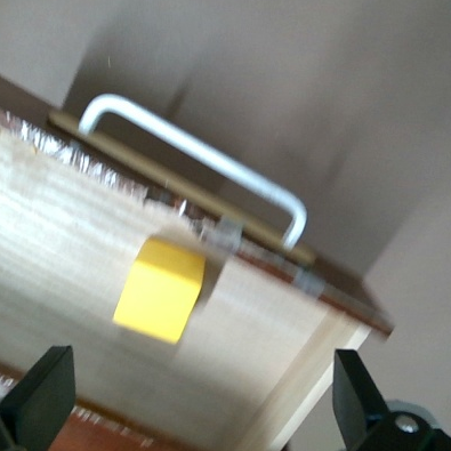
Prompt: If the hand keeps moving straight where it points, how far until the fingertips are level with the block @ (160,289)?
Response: Roughly 138 millimetres.

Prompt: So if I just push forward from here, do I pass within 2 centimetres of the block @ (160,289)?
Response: No.

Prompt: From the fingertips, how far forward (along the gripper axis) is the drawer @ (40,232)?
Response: Roughly 183 millimetres.

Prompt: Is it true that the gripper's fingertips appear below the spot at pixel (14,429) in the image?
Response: No.

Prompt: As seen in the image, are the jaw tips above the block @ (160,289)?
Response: No.

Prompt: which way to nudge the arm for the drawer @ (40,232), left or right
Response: Left.

